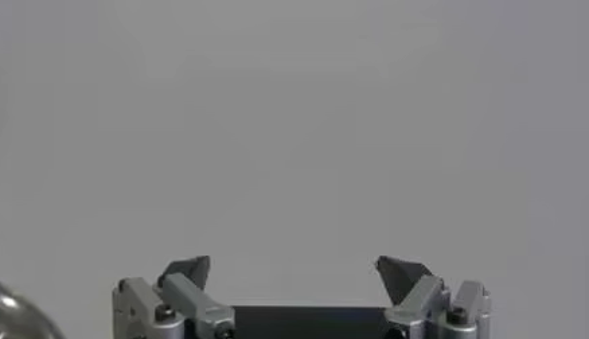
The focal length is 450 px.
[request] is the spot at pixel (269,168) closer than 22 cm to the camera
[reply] no
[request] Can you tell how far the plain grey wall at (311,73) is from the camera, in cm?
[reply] 46.0 cm
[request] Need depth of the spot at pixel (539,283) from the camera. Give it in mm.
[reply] 366 mm
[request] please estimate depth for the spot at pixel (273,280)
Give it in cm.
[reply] 46.1 cm
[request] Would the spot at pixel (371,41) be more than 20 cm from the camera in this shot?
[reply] yes
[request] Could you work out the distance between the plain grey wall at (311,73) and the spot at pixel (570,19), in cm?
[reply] 22.9 cm
